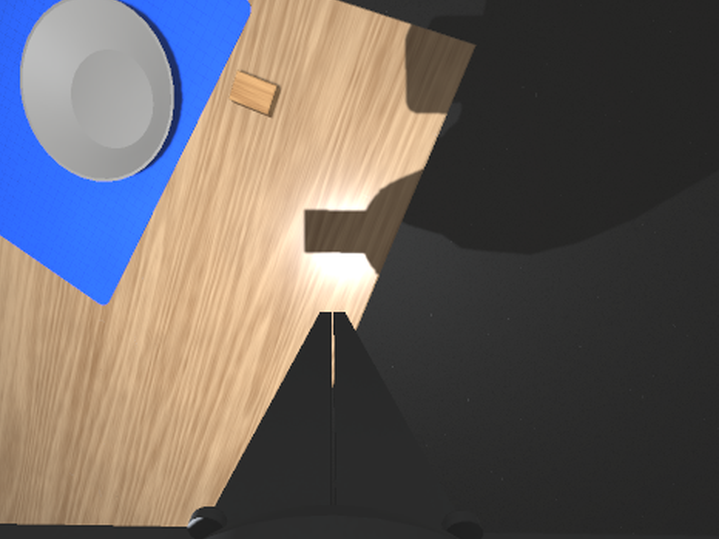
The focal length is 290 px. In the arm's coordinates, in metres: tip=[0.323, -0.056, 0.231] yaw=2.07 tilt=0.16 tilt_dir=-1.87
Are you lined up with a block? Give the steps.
Block: at (255, 93)
Where the gripper would land: (351, 256)
Error right in the image: about -0.096 m
Error up in the image: about 0.164 m
Image right, in the arm's axes = (cos(yaw), sin(yaw)) = (cos(2.07), sin(2.07)) = (-0.479, 0.878)
Image up, in the arm's axes = (-sin(yaw), cos(yaw)) = (-0.878, -0.479)
Move = error right * image right + error up * image up = -0.096 * (-0.479, 0.878) + 0.164 * (-0.878, -0.479) = (-0.098, -0.163) m
Goal = tip + move = (0.323, -0.056) + (-0.098, -0.163) = (0.225, -0.219) m
Distance to move = sqrt((-0.098)^2 + (-0.163)^2) = 0.190 m
Lined up (within 0.02 m)? 0.190 >= 0.02, so no
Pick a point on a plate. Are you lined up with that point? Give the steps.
Plate: at (96, 87)
Where the gripper would land: (351, 256)
Error right in the image: about -0.281 m
Error up in the image: about 0.184 m
Image right, in the arm's axes = (cos(yaw), sin(yaw)) = (cos(2.07), sin(2.07)) = (-0.479, 0.878)
Image up, in the arm's axes = (-sin(yaw), cos(yaw)) = (-0.878, -0.479)
Move = error right * image right + error up * image up = -0.281 * (-0.479, 0.878) + 0.184 * (-0.878, -0.479) = (-0.027, -0.335) m
Goal = tip + move = (0.323, -0.056) + (-0.027, -0.335) = (0.296, -0.391) m
Distance to move = sqrt((-0.027)^2 + (-0.335)^2) = 0.336 m
Lined up (within 0.02 m)? 0.336 >= 0.02, so no
